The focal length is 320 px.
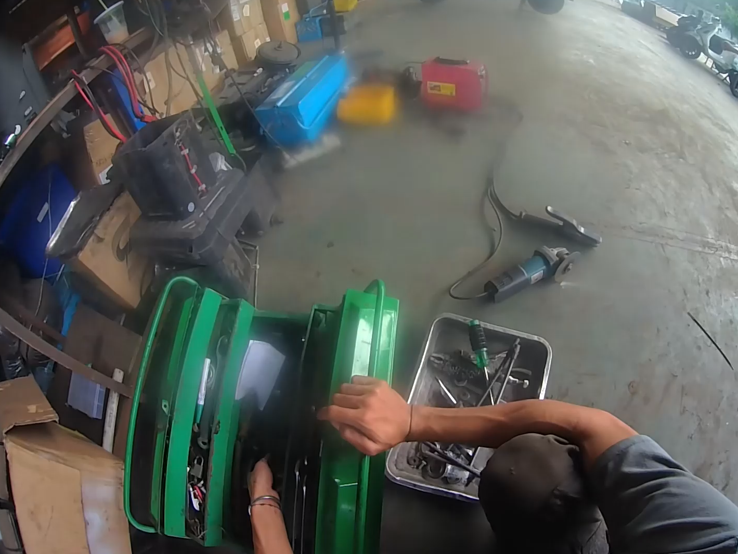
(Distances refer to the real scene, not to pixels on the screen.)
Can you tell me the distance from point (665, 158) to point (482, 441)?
164.4 cm

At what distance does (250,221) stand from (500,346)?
2.591ft

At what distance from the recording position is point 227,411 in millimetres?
577

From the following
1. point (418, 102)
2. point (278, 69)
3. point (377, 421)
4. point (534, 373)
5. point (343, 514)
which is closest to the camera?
point (377, 421)

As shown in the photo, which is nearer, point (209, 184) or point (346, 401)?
point (346, 401)

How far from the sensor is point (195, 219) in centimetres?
62.3

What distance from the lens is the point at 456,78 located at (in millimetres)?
1165

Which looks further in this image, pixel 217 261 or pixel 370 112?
pixel 370 112

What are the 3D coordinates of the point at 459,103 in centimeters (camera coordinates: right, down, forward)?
(36.6, -75.5, 120.6)

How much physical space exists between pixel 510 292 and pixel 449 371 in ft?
0.812

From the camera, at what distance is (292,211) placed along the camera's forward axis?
3.381 ft

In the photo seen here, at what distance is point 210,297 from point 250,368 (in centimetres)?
17.6

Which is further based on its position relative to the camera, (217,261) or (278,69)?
(278,69)

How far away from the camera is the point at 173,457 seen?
47.1 cm

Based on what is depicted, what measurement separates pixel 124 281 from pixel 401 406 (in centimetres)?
85.3

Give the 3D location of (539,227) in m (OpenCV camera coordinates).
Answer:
(0.499, -0.150, 0.846)

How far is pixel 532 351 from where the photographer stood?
24.69 inches

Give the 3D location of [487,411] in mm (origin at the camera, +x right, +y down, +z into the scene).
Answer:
(149, 174, 369)

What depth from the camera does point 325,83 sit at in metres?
1.283

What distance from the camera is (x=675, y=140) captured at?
1037 millimetres

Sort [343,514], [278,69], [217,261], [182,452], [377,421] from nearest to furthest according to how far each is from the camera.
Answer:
[377,421] → [343,514] → [182,452] → [217,261] → [278,69]

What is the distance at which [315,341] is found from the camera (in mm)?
594

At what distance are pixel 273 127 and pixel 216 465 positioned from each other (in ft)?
3.769
